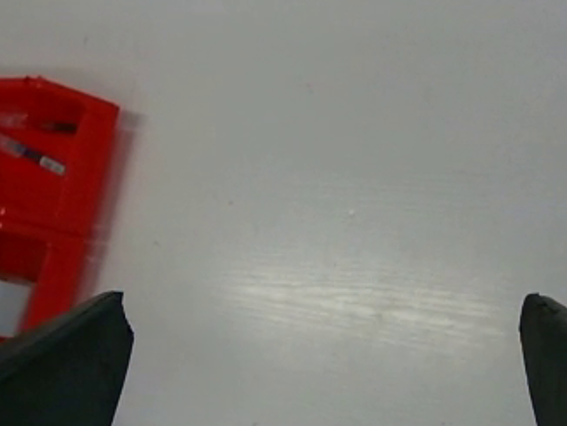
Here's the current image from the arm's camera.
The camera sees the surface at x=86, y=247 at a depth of 62.2 centimetres.
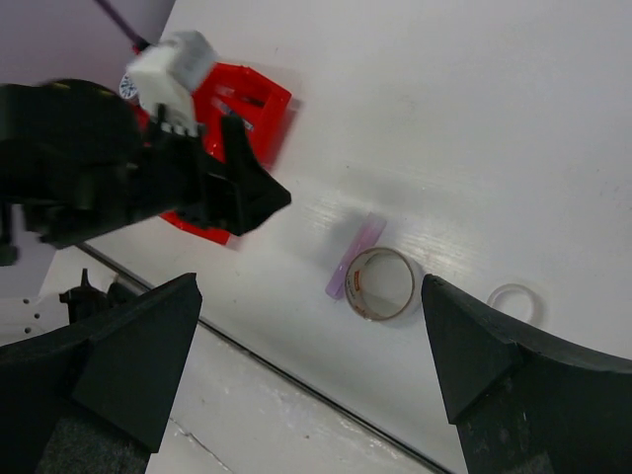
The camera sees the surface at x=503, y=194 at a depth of 43.1 centimetres.
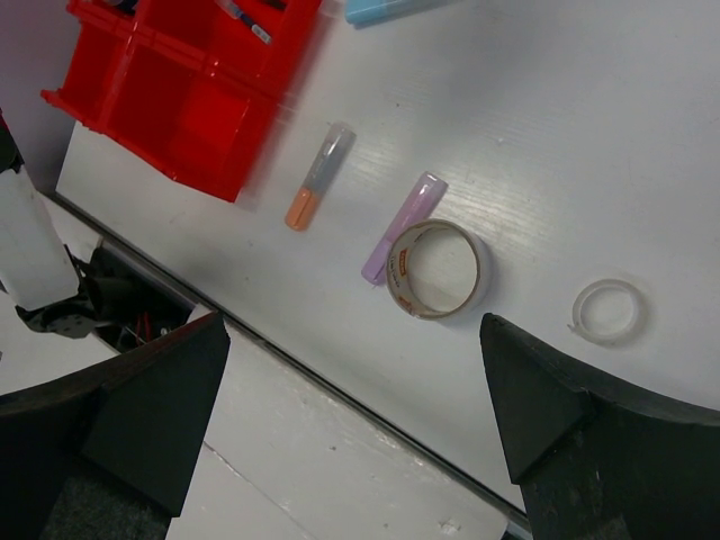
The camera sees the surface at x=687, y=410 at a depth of 7.2 centimetres.
